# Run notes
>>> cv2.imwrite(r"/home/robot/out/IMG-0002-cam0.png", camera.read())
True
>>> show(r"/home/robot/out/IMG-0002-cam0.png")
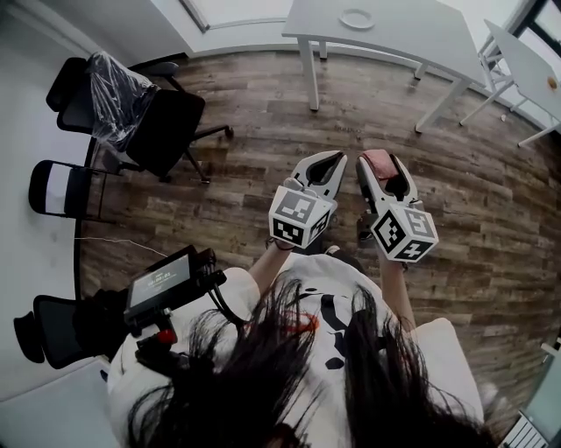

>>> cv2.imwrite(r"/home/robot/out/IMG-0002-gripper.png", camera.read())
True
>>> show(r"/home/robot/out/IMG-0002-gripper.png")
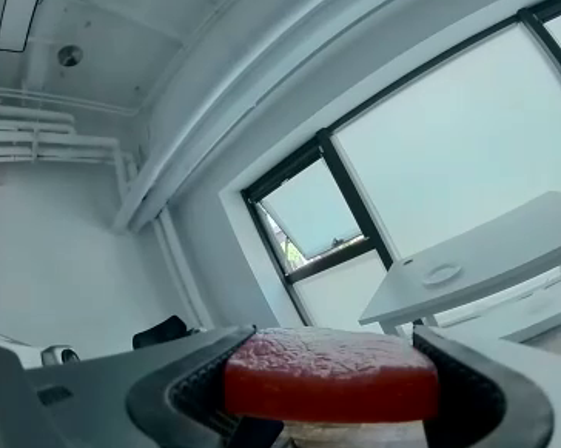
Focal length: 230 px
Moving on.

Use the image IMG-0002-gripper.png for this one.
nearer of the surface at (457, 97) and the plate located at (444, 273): plate located at (444, 273)
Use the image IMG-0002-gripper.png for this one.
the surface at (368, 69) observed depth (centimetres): 108.6
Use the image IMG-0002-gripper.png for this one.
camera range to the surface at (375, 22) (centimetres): 98.3
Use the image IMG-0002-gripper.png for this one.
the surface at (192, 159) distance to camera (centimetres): 161.6
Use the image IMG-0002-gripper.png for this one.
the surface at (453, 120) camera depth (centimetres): 112.6
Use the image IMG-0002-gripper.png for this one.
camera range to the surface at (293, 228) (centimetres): 210.9
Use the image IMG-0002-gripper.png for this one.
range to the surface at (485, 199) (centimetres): 109.4
